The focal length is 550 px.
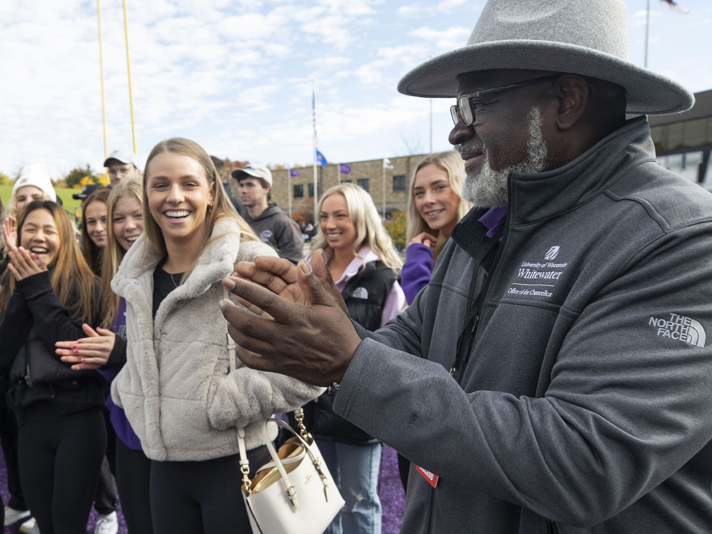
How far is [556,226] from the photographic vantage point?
1320 mm

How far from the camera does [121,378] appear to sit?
89.3 inches

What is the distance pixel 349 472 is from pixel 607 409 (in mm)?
2465

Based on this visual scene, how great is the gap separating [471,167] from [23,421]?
2.59 m

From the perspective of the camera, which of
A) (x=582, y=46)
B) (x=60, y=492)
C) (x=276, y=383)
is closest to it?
(x=582, y=46)

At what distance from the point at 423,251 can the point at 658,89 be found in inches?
82.9

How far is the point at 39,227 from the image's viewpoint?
3014 mm

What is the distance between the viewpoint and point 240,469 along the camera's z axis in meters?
2.19

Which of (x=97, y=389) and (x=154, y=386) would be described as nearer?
(x=154, y=386)

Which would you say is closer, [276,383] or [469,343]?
[469,343]

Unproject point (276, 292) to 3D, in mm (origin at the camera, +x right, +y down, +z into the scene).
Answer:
(-167, 52, 1099)

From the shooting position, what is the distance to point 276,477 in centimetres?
191

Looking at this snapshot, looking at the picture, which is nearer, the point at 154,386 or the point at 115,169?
the point at 154,386

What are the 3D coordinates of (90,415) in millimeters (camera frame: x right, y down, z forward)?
(-1436, 805, 2730)

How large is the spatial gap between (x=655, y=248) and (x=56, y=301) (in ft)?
8.47

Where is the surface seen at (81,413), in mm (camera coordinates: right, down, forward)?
(-1472, 790, 2700)

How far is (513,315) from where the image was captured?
1.26 metres

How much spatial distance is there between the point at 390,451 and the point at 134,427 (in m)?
3.37

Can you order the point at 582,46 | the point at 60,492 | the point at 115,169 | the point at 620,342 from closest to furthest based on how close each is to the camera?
the point at 620,342, the point at 582,46, the point at 60,492, the point at 115,169

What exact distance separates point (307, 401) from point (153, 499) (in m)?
0.78

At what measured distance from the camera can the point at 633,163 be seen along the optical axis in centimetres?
132

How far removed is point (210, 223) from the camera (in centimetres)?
242

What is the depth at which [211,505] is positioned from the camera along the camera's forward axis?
212cm
